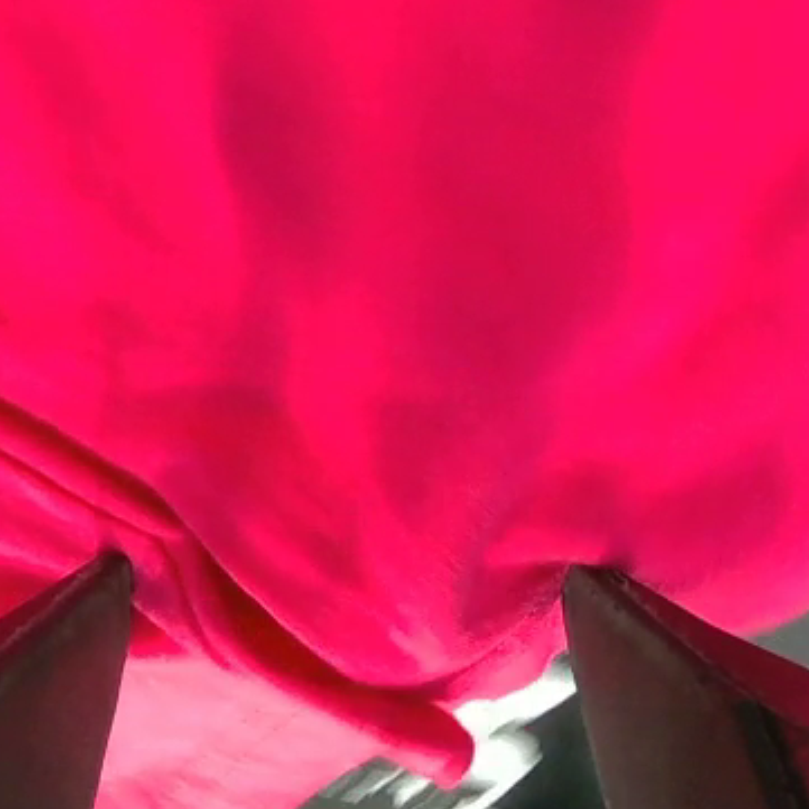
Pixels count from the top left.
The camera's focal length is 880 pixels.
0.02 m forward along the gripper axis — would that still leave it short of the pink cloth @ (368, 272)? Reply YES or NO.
NO

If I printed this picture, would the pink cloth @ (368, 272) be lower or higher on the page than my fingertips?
higher

